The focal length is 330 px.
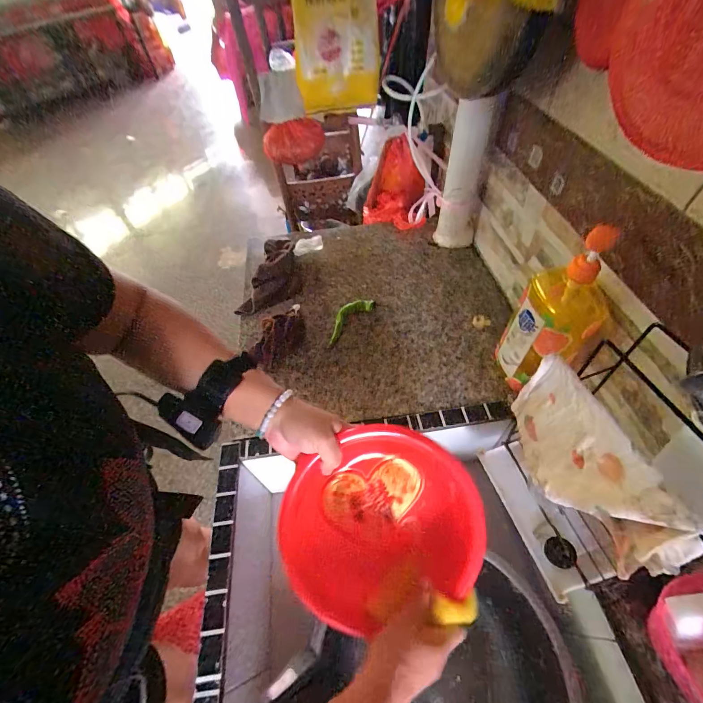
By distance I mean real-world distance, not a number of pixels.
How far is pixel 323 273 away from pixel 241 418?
1.828 ft

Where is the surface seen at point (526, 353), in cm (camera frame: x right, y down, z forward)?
(28.1, 0.4, 53.8)

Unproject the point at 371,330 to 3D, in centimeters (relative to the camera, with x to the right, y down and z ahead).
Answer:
(4.3, -4.5, 70.9)

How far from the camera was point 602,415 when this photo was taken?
290 millimetres

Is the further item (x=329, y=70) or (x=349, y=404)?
(x=329, y=70)

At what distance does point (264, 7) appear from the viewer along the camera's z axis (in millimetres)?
942

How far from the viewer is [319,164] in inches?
52.69

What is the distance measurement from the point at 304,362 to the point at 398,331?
20.8cm

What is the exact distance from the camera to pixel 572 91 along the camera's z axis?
483 millimetres

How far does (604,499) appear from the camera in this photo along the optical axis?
0.945 feet

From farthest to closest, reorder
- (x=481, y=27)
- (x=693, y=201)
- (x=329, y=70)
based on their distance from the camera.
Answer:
(x=329, y=70) → (x=481, y=27) → (x=693, y=201)

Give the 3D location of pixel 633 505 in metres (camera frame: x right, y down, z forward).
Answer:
(0.222, 0.121, 0.263)

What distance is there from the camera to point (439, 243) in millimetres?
882

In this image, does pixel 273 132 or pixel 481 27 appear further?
pixel 273 132

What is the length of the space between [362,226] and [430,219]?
0.623ft

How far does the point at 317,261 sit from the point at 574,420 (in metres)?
0.71

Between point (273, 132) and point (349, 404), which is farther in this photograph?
point (273, 132)

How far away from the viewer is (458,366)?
25.50 inches

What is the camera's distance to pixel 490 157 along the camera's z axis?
2.188ft

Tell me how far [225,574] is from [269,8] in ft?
4.39

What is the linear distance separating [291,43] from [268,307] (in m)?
0.77

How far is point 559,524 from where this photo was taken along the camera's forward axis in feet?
1.46

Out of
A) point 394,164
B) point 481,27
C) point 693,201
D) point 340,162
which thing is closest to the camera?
point 693,201
